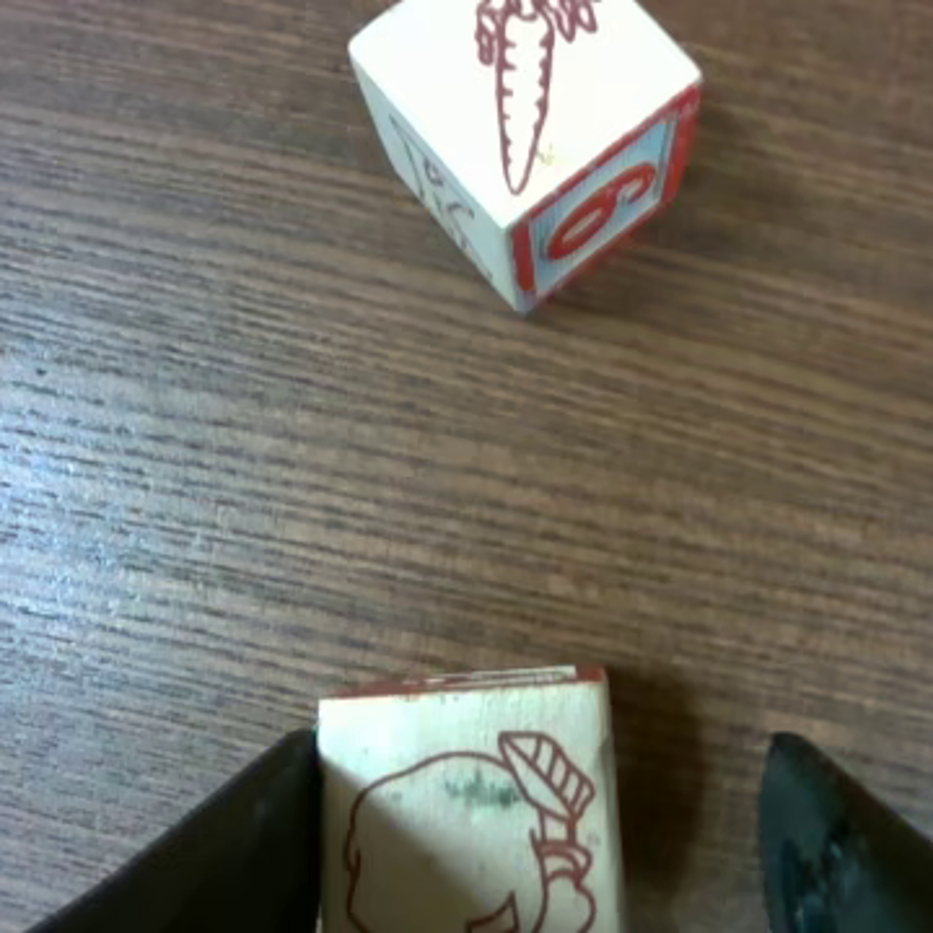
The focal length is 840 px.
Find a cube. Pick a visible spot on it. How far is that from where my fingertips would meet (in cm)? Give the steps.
Where the fingertips would meet: at (544, 773), depth ≈ 9.5 cm
Cube: at (470, 804), depth ≈ 8.4 cm
Ahead = object depth − fingertip depth = 8.4 − 9.5 = -1.1 cm
Right of the fingertips ≈ -0.7 cm
Down from the fingertips ≈ -0.1 cm
Straight-line distance = √(ahead² + right² + down²) = √((-1.1)² + (-0.7)² + (-0.1)²) = 1.3 cm
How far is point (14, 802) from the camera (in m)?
0.116
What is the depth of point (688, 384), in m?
0.124
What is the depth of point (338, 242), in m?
0.130
